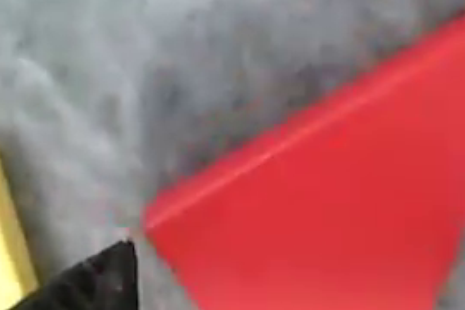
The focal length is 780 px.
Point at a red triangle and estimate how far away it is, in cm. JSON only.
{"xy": [357, 216], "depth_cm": 11.8}
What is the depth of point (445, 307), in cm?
13.4
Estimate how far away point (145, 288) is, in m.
0.133
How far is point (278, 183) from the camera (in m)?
0.116
